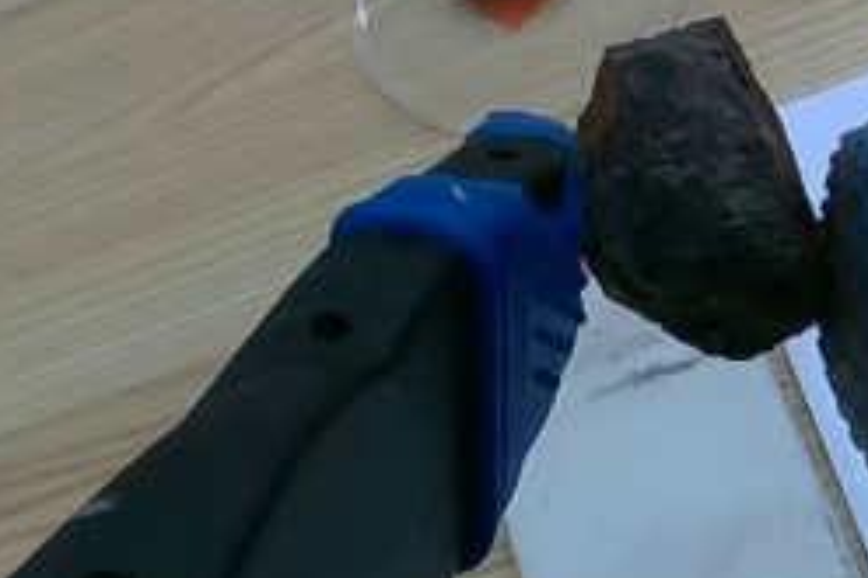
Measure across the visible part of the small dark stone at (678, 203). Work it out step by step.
Physical size ~ 2.3 cm
Edges: (588, 238), (793, 159)
Size in pixels = sqrt((793 - 588)**2 + (238 - 159)**2) = 220 px
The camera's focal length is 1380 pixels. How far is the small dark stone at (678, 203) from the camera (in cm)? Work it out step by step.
Depth = focal length * physical size / size in pixels = 1380 * 2.3 / 220 = 14.4 cm
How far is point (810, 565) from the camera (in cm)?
26.9
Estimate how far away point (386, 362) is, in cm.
10.1
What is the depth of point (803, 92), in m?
0.327
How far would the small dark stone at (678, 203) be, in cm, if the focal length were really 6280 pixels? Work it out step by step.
Depth = focal length * physical size / size in pixels = 6280 * 2.3 / 220 = 65.7 cm
